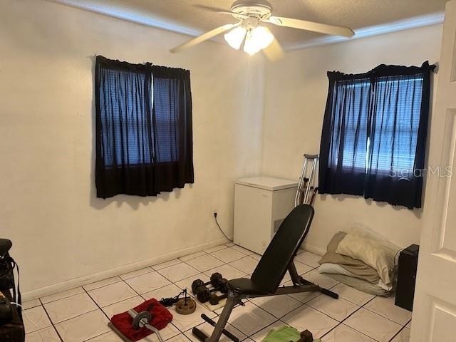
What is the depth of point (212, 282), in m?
2.963
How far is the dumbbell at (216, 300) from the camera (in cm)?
275.2
